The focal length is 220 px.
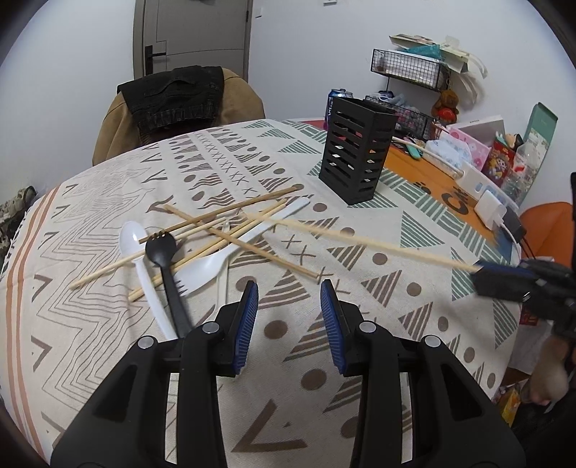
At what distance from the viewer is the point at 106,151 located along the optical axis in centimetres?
39.7

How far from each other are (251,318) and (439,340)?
85 millimetres

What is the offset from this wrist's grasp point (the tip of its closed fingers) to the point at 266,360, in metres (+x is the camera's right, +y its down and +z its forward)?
(-0.014, 0.054, 0.002)

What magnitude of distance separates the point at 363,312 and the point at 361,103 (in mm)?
248

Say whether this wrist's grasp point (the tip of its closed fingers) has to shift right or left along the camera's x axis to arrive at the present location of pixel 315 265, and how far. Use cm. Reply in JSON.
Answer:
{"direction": "right", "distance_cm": 2.5}

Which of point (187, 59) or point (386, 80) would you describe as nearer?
point (386, 80)

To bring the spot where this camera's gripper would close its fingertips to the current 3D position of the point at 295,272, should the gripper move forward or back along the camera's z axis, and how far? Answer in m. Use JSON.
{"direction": "forward", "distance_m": 0.060}

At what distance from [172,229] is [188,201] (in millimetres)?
51

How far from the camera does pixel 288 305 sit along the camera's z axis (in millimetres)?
167

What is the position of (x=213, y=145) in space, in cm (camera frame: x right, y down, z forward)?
(-13.9, -15.9, 37.9)

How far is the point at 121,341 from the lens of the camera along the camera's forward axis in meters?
0.121

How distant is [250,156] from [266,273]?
0.230 metres

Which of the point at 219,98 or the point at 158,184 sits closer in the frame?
the point at 158,184

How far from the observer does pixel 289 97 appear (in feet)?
3.983

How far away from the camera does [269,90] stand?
4.374 ft

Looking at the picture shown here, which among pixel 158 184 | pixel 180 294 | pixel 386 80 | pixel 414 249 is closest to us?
pixel 180 294

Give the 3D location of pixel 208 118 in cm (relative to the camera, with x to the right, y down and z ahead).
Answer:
(-20.8, -29.4, 50.1)

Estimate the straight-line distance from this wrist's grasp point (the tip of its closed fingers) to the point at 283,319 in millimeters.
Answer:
42

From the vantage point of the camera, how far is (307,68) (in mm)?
996

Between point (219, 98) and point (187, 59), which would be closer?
point (219, 98)

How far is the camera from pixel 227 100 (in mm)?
533

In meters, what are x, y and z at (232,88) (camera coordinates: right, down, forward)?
(-0.162, -0.412, 0.534)

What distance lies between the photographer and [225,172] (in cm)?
30.3

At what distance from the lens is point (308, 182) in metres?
0.301

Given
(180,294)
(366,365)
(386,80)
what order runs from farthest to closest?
(386,80)
(180,294)
(366,365)

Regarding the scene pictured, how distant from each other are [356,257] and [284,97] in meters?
1.370

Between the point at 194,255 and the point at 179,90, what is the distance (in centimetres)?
50.9
